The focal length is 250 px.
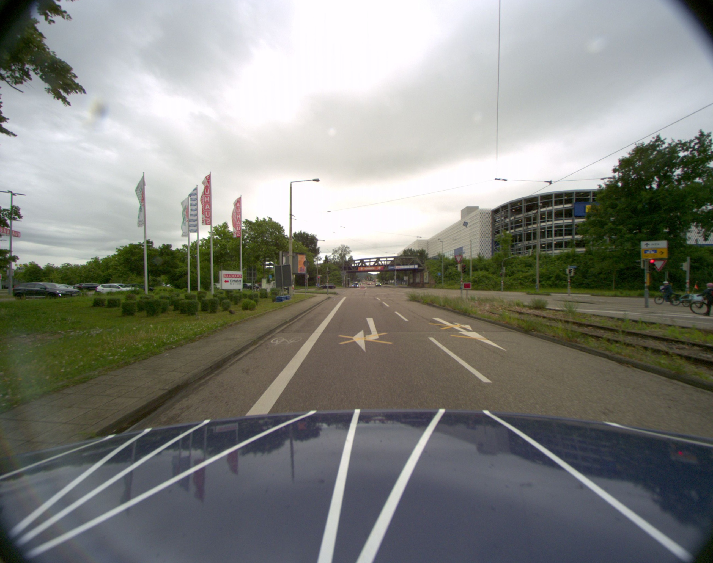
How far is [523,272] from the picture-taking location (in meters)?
46.1

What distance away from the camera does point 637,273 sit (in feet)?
129

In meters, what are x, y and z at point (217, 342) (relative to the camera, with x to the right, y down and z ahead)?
(-3.72, 1.54, 6.65)

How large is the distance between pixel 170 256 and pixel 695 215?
6667 cm

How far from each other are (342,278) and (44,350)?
71759 millimetres

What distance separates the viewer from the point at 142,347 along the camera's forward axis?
542cm

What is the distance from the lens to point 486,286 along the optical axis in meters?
45.9

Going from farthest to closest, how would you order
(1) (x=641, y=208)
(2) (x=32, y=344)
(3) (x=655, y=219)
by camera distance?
(1) (x=641, y=208) → (3) (x=655, y=219) → (2) (x=32, y=344)

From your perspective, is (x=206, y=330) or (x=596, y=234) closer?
(x=206, y=330)

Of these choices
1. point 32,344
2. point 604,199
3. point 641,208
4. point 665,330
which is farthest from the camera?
point 604,199

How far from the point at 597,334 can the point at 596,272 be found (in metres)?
39.9

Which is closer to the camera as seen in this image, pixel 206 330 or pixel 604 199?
pixel 206 330

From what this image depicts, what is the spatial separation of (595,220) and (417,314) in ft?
152

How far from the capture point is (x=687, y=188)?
3055 cm

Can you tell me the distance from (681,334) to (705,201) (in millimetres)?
40108

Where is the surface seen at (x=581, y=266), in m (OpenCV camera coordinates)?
(37.54, -2.98, 41.96)

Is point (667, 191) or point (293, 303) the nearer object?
point (293, 303)

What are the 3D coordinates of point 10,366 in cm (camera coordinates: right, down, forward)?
(-634, 149, 457)

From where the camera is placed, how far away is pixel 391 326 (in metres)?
9.25

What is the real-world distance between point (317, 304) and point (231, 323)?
8.46 meters

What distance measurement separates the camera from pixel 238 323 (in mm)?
8825

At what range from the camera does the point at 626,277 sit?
39641 mm

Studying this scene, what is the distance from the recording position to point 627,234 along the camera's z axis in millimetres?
34678
